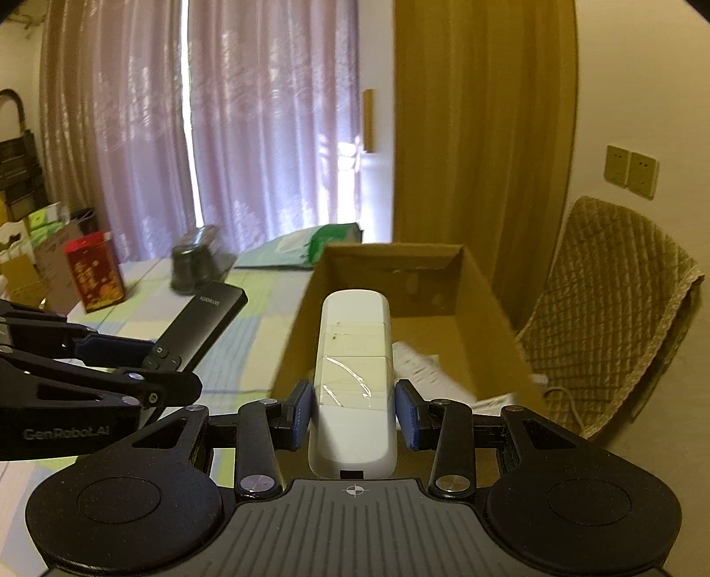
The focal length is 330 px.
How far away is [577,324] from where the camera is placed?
0.665 meters

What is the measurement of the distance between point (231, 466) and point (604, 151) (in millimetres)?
954

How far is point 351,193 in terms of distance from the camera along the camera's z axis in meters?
1.540

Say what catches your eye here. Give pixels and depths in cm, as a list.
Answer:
- open brown cardboard box [485, 284]: 38.1 cm
- long white plastic remote [354, 377]: 14.1 cm

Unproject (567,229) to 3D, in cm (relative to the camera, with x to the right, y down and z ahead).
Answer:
(53.0, -15.4, 70.8)

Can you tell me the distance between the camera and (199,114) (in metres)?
1.308

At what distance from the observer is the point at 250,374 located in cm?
43.8

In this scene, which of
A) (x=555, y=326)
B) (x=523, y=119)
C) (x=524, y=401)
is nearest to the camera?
(x=524, y=401)

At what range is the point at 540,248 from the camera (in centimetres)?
86.0

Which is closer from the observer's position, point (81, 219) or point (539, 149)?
point (539, 149)

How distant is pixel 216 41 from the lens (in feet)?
3.745

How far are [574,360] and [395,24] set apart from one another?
2.843 feet

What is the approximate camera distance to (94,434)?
0.078 m

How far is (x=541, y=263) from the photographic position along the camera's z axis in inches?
34.84

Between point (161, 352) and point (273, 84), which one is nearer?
point (161, 352)

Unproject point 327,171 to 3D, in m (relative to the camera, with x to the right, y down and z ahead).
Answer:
(-0.128, -0.548, 1.503)

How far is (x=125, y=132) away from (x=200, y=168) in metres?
0.491

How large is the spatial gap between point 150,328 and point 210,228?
0.277 m
